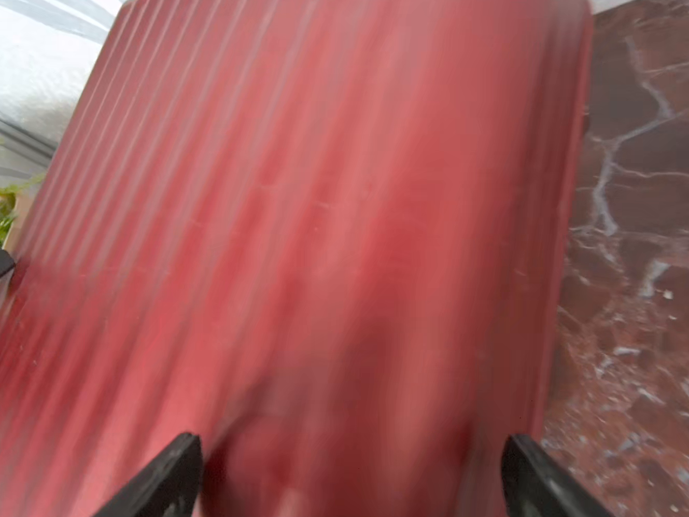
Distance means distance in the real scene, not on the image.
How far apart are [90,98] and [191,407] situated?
0.261m

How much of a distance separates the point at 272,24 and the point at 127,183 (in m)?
0.108

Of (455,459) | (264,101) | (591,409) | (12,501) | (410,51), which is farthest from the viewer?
(591,409)

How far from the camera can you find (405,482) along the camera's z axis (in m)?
0.082

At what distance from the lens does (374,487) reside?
0.269 feet

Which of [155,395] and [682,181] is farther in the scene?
[682,181]

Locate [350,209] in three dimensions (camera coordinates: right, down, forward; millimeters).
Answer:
(2, -14, 102)

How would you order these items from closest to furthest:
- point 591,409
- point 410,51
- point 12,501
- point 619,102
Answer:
point 410,51
point 12,501
point 591,409
point 619,102

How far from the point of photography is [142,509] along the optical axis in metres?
0.071

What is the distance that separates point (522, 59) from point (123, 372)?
17.5 centimetres

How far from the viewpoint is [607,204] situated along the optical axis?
11.32 inches

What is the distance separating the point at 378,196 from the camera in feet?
0.322

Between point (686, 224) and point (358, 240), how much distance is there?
0.301 meters

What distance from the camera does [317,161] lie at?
114 mm

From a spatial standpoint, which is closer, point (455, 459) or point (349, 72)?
point (455, 459)

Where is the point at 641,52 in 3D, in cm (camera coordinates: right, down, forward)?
(27.3, -17.7, 31.2)

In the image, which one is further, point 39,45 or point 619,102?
point 39,45

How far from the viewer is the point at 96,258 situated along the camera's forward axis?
18.4 centimetres

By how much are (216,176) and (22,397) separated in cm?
16.1

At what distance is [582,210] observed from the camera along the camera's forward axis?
29.6 centimetres

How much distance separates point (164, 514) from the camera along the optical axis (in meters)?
0.079

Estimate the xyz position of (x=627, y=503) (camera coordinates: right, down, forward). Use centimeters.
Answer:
(18.5, 14.9, 22.9)

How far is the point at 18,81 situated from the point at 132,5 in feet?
1.462
